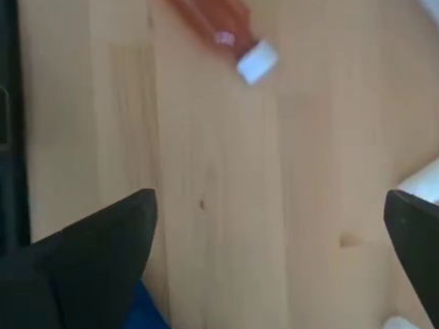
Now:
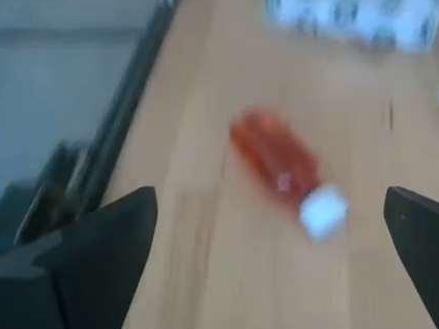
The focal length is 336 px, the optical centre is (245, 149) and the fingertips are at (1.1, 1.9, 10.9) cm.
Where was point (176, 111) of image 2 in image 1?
out of view
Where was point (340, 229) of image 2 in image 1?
[271, 75]
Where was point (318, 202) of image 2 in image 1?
[253, 56]
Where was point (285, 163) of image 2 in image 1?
[220, 21]
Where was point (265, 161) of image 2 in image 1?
[198, 16]
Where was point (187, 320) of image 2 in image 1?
[152, 165]
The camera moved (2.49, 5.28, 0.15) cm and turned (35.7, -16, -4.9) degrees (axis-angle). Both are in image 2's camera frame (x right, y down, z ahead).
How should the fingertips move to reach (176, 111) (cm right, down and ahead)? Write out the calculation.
In image 1: out of view, so can't triangulate
Depth by eye ~ 32.0 cm
Right of the camera = (x - centre x) * depth / focal length = (176 - 245) * 32.0 / 336 = -6.6 cm
Down from the camera = (y - centre y) * depth / focal length = (111 - 149) * 32.0 / 336 = -3.6 cm
From the fingertips = (right, down, depth) - fingertips = (-6.6, -3.6, 32.0) - (1.1, 1.9, 10.9) = (-7.7, -5.5, 21.1) cm
Between the fingers? no
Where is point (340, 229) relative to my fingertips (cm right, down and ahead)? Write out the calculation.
In image 1: (271, 75)
Lens distortion: small
With the camera's turn undone = (271, 75) rotated by (-35.7, 16, 4.9) degrees = (376, 305)
Shift in y = 305 - 229 = 76 px
Pixels from centre = 305 - 149 = 156 px
Depth = (focal length * move down - pixels from centre * move ahead) / shift = (336 * 5.28 - 156 * 0.15) / 76 = (1774.08 - 23.4) / 76 = 1750.68 / 76 = 23.0 cm
Right of the camera = (x - centre x) * depth / focal length = (340 - 245) * 23.0 / 336 = 6.5 cm
Down from the camera = (y - centre y) * depth / focal length = (229 - 149) * 23.0 / 336 = 5.5 cm
From the fingertips = (right, down, depth) - fingertips = (6.5, 5.5, 23.0) - (1.1, 1.9, 10.9) = (5.4, 3.6, 12.1) cm
Between the fingers? no
